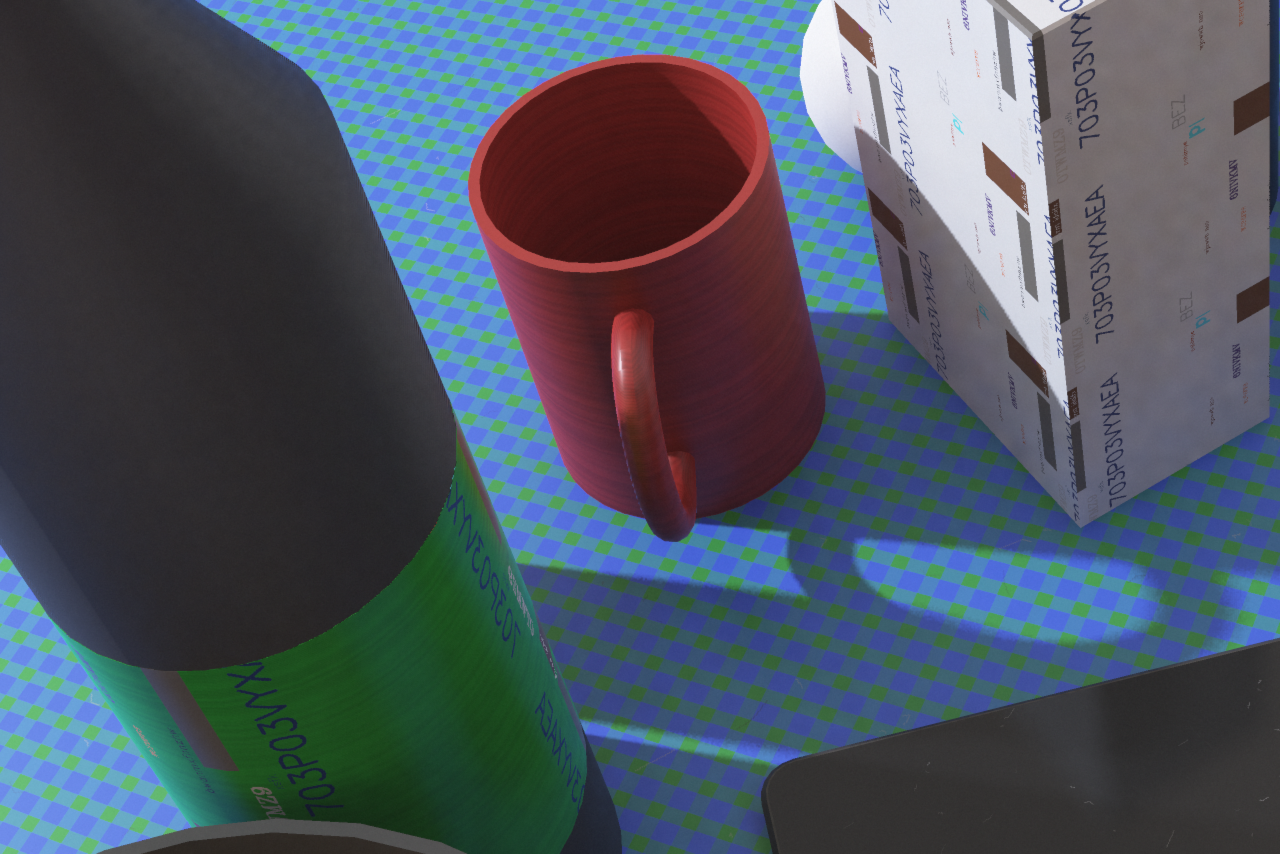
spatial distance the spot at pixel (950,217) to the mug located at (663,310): 74 mm
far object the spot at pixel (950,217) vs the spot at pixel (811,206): the spot at pixel (811,206)
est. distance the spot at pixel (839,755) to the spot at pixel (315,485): 200 mm
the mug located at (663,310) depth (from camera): 570 mm
